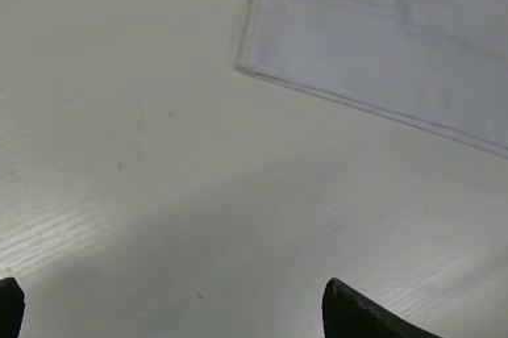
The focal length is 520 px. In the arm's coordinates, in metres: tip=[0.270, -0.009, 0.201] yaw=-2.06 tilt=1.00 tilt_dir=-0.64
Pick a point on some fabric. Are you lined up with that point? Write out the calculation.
Fabric: at (445, 21)
Going straight down, the gripper lands at: (115, 285)
Offset right in the picture ≈ 0.257 m
Offset up in the picture ≈ 0.211 m
Picture right, in the arm's axes = (cos(yaw), sin(yaw)) = (cos(-2.06), sin(-2.06)) = (-0.470, -0.883)
Picture up, in the arm's axes = (-sin(yaw), cos(yaw)) = (0.883, -0.470)
Move = offset right × picture right + offset up × picture up = 0.257 × (-0.470, -0.883) + 0.211 × (0.883, -0.470) = (0.066, -0.326) m
Goal = tip + move = (0.270, -0.009) + (0.066, -0.326) = (0.336, -0.335) m
Distance to move = √(0.066² + (-0.326)²) = 0.333 m
Lined up (within 0.02 m)? 0.333 ≥ 0.02, so no
